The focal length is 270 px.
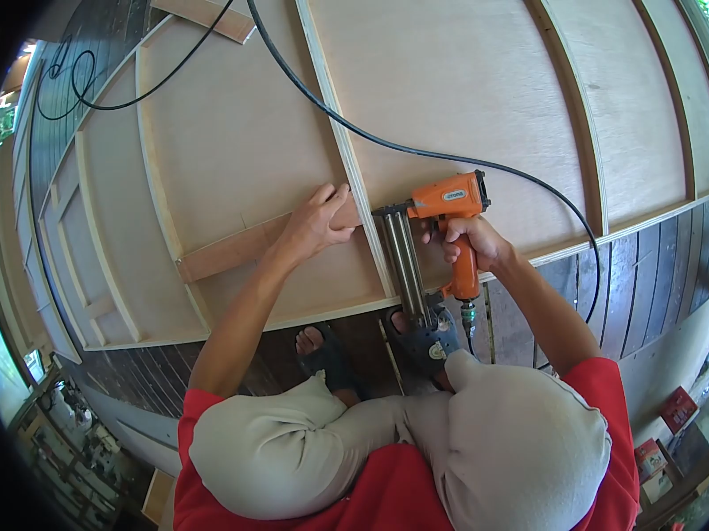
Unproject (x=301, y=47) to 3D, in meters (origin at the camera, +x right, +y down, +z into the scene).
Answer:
(-0.105, -0.374, 0.354)

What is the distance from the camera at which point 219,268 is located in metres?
0.488

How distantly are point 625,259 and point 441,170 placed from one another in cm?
49.1

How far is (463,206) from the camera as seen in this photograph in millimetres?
357

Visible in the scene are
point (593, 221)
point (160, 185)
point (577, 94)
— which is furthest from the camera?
point (160, 185)

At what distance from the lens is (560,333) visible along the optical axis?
0.269m

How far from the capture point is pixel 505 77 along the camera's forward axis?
12.76 inches

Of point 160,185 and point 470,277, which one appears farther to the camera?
point 160,185

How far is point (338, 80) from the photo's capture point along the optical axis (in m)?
0.377

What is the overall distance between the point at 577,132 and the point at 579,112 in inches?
1.61

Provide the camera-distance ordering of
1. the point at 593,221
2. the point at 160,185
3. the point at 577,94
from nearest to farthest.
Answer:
1. the point at 577,94
2. the point at 593,221
3. the point at 160,185

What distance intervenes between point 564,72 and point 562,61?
0.082 ft

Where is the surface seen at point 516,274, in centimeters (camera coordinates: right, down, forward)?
(22.3, 1.4, 33.0)

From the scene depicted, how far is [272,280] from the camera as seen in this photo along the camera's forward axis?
1.177 feet

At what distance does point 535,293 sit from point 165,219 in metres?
0.709

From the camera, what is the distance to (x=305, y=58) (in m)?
0.361

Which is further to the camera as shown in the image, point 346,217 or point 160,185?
point 160,185

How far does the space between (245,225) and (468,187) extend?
1.294 ft

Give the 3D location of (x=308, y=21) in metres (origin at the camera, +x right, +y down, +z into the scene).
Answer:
(-0.095, -0.408, 0.316)

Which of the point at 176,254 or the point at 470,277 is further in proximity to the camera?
the point at 176,254

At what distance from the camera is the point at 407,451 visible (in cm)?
24.8

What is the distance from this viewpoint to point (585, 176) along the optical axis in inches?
13.61

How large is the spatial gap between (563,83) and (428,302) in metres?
0.479
